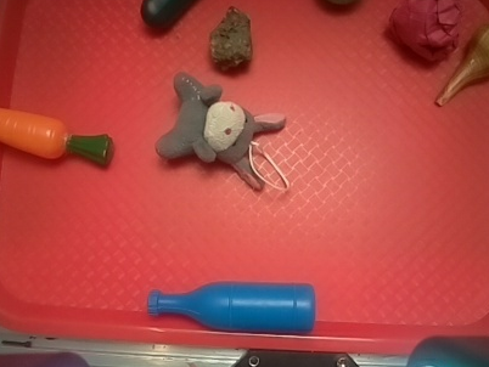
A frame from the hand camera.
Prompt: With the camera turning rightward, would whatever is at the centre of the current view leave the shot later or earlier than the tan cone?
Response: earlier

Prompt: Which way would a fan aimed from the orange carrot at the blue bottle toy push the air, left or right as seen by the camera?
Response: right

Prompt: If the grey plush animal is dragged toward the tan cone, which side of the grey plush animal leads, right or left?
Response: right

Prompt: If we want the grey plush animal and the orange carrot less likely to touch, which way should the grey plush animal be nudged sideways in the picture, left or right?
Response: right

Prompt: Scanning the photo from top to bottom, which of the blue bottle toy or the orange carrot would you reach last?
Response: the blue bottle toy

